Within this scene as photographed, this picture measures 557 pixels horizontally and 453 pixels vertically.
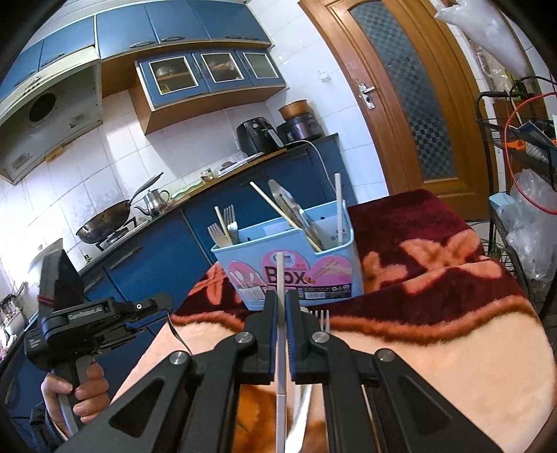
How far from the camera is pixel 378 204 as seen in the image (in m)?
0.473

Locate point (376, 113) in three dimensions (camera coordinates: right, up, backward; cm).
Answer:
(61.4, 81.2, -106.4)

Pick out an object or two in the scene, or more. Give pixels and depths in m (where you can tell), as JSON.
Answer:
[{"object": "white chopstick", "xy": [280, 369]}, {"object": "blue utensil box", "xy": [292, 275], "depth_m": 0.265}, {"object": "patterned blanket", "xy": [435, 314], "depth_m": 0.170}]

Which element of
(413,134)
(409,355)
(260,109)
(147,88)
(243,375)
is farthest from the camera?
(260,109)

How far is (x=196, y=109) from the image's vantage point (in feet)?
3.702

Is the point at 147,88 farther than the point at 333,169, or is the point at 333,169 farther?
the point at 333,169

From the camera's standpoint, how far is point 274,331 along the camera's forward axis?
87mm

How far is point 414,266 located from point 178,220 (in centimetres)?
77.6

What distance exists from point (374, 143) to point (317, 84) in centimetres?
61.9

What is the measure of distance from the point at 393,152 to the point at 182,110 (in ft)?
4.444

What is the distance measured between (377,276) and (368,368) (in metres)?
0.248

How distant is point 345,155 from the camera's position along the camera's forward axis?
4.882ft

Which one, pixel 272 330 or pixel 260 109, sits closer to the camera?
pixel 272 330

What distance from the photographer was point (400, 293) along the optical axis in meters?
0.221

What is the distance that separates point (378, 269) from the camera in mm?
291

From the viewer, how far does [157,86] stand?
78.1 cm

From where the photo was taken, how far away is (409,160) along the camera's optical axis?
111.6cm

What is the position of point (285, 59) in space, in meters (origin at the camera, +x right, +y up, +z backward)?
(0.055, 1.456, -1.235)
